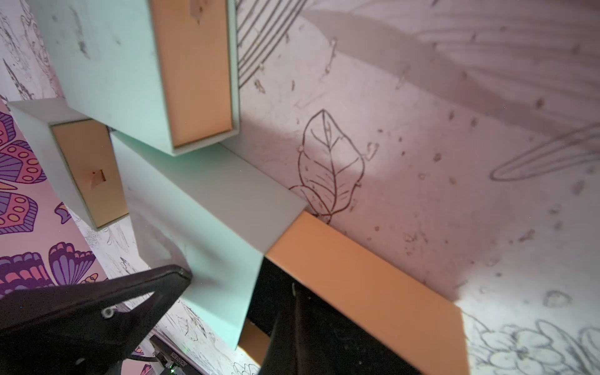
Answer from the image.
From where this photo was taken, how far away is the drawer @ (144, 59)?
Around 6.7 centimeters

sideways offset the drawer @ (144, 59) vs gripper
4.9 centimeters to the left

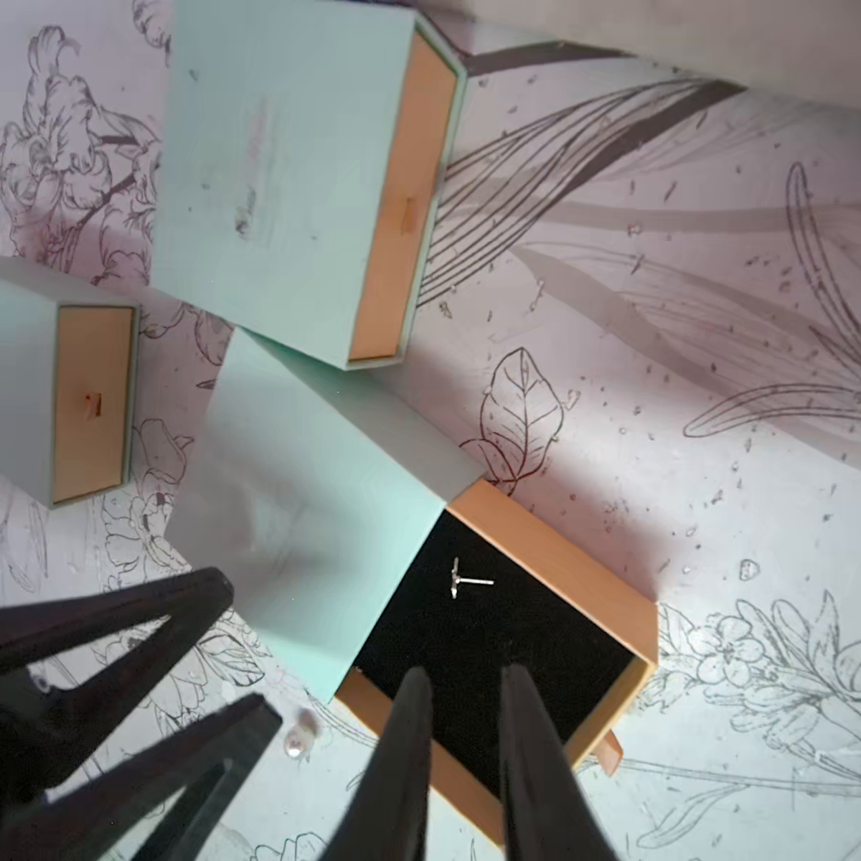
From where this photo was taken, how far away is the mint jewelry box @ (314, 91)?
Around 14.0 centimeters

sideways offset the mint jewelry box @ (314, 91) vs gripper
4.4 centimeters to the left

